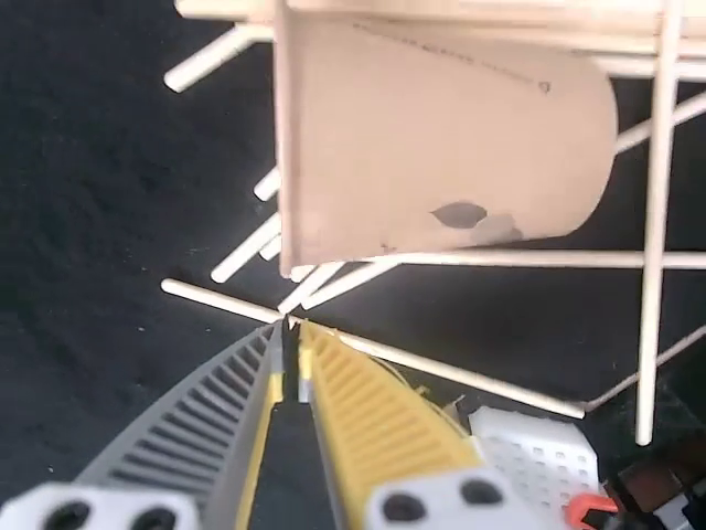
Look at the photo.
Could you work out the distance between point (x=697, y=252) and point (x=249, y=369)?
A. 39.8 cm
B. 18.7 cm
B. 18.7 cm
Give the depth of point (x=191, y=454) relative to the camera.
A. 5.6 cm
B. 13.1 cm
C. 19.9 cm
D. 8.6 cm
D. 8.6 cm
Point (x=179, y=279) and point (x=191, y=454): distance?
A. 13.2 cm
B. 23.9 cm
A. 13.2 cm
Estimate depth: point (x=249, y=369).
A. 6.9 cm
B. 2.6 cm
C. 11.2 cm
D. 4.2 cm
C. 11.2 cm
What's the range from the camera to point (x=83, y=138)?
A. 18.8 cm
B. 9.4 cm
A. 18.8 cm
